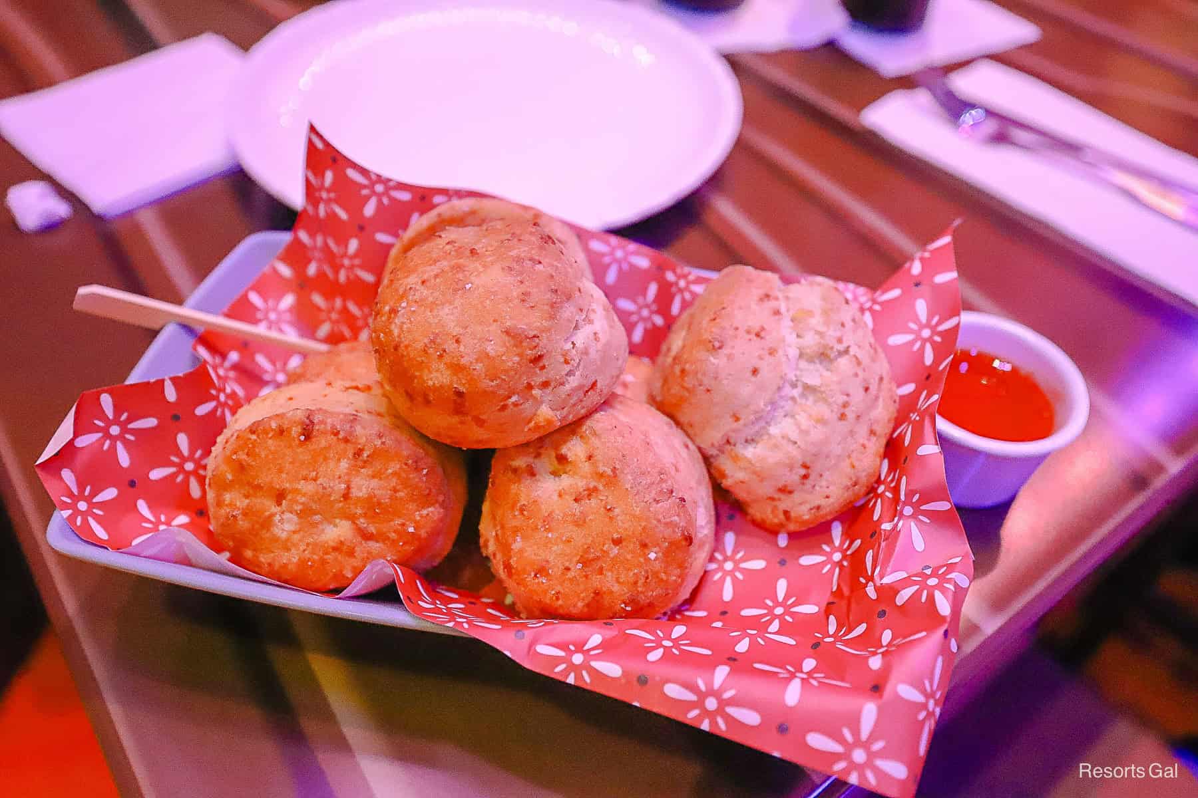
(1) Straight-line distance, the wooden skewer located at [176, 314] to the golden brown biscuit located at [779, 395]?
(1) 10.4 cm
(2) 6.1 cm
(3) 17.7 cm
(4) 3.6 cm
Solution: 3
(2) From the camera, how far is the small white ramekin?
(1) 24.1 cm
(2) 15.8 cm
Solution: 1
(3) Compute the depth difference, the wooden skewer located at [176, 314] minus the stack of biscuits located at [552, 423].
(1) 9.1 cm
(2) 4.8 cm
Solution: 2
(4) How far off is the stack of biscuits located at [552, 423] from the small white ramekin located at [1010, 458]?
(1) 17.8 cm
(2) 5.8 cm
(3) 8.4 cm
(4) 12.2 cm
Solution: 4
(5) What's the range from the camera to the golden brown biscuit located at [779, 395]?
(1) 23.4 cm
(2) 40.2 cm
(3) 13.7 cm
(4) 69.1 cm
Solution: 1
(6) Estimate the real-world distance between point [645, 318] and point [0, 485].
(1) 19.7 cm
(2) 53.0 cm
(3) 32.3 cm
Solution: 1
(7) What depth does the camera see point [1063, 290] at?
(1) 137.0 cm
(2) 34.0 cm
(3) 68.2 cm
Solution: 2
